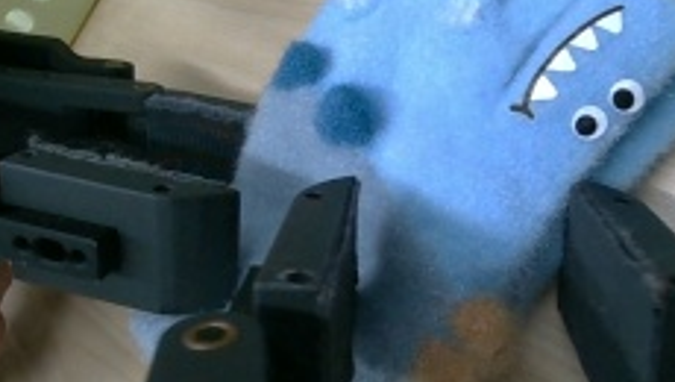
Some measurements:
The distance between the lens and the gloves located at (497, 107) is 10.9 cm.
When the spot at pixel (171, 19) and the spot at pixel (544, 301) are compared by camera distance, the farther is the spot at pixel (171, 19).
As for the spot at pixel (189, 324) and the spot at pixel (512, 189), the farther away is the spot at pixel (512, 189).
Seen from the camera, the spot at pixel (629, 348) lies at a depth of 6.9 cm.
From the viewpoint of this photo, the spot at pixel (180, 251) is 9.1 cm away.
